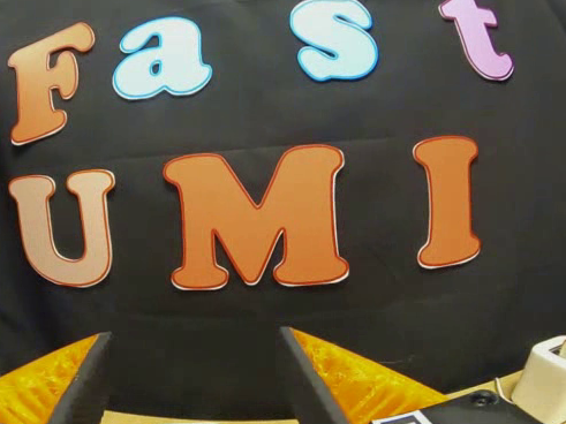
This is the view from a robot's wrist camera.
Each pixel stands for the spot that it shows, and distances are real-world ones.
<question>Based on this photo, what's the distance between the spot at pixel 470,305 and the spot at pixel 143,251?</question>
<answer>77.4 centimeters.</answer>
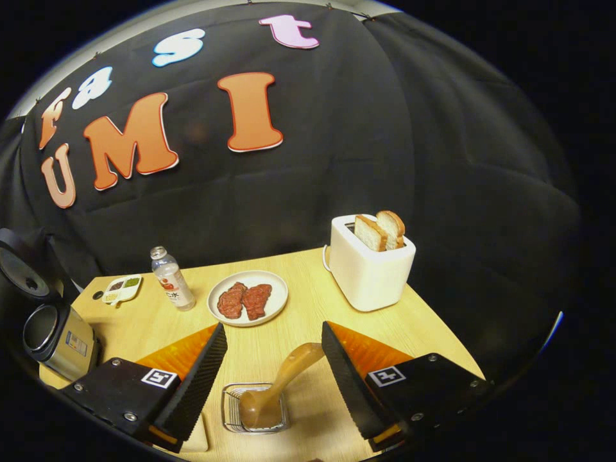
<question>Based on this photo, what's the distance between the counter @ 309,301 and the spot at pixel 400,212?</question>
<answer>57.1 centimeters.</answer>
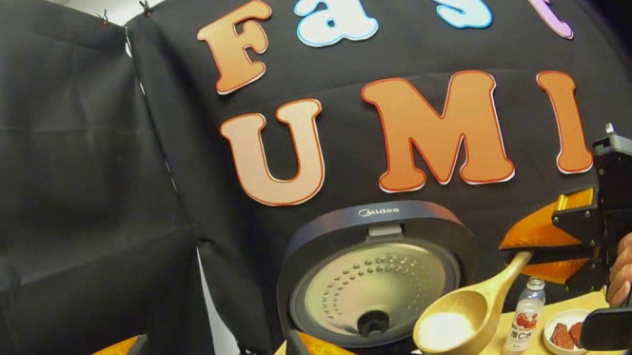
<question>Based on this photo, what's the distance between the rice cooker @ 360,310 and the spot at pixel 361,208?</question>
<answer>15.7 centimeters.</answer>
